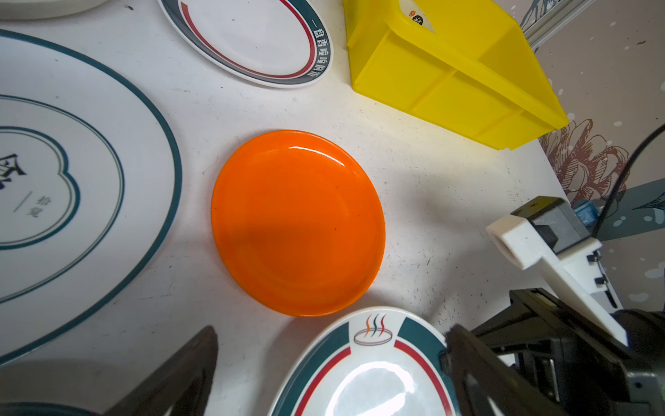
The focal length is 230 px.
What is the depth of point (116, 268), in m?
0.134
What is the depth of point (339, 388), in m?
0.173
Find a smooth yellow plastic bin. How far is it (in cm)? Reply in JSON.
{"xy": [462, 77], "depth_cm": 28.9}
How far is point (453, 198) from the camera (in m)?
0.326
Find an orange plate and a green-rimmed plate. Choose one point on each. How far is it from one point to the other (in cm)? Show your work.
Orange plate: at (299, 226), depth ≈ 20.3 cm
Green-rimmed plate: at (368, 369), depth ≈ 18.7 cm
Difference in the image plane ≈ 12.0 cm
Depth difference = 20.3 - 18.7 = 1.6 cm
Distance = √(difference in the image plane² + depth difference²) = √(12.0² + 1.6²) = 12.1 cm
